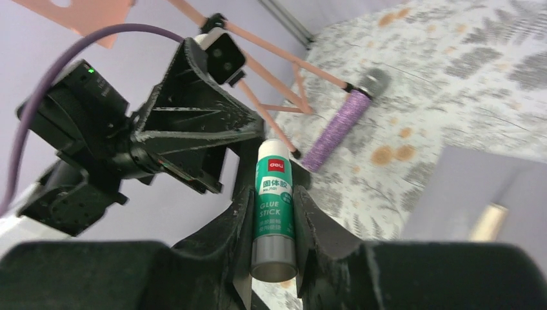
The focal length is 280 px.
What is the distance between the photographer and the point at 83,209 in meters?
0.274

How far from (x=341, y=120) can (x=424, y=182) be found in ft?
0.647

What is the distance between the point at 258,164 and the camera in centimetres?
15.1

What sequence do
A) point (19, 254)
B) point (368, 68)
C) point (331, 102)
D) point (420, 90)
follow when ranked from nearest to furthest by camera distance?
1. point (19, 254)
2. point (420, 90)
3. point (368, 68)
4. point (331, 102)

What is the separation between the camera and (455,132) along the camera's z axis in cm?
40.7

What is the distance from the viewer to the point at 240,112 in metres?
0.174

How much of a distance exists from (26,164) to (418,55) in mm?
822

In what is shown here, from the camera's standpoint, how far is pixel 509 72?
38.9 cm

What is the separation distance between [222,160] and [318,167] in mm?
337

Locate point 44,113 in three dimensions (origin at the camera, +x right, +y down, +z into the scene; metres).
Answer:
(-0.190, -0.037, 0.226)

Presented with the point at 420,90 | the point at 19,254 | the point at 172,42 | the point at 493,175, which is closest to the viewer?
the point at 19,254

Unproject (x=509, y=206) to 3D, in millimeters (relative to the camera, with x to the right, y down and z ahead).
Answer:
(274, 57, 323)

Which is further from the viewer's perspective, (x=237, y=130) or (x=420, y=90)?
(x=420, y=90)

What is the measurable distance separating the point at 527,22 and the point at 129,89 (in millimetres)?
764

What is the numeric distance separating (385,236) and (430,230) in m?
0.064

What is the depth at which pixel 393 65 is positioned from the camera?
0.558m

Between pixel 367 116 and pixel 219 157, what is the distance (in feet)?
1.234

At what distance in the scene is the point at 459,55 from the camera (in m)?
0.458

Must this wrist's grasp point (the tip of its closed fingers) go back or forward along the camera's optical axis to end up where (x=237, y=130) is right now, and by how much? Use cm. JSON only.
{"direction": "forward", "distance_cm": 2.1}

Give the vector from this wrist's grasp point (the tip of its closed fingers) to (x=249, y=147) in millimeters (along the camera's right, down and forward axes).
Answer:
(-23, -28, 108)

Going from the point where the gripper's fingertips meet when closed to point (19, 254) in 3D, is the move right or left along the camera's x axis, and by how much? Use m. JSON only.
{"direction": "left", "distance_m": 0.030}

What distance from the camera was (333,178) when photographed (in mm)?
542

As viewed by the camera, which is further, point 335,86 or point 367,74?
point 335,86

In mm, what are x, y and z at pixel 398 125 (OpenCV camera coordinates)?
(213, -57, 485)

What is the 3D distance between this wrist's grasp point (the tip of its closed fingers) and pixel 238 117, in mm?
55

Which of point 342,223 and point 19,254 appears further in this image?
point 342,223

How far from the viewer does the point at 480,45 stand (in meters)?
0.438
